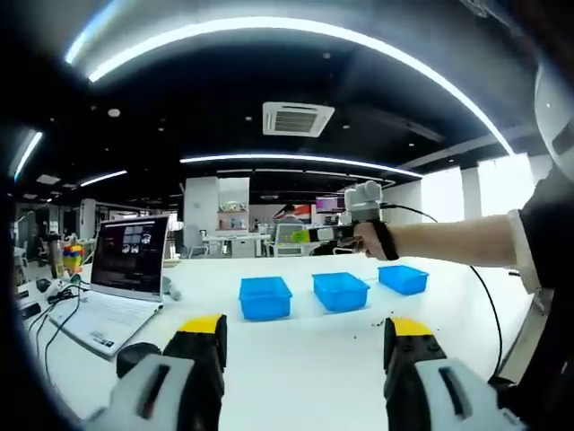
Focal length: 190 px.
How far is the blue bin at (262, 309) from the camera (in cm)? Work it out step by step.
Actual span ~ 11.3 cm
Edges: (239, 300), (290, 297)
Span in the image = sqrt((290 - 239)**2 + (300 - 297)**2) = 51 px
Distance = focal length * actual span / span in the image = 190 * 11.3 / 51 = 42.1 cm
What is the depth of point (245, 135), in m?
2.855
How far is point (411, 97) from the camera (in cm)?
163.1
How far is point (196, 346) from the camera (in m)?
0.066
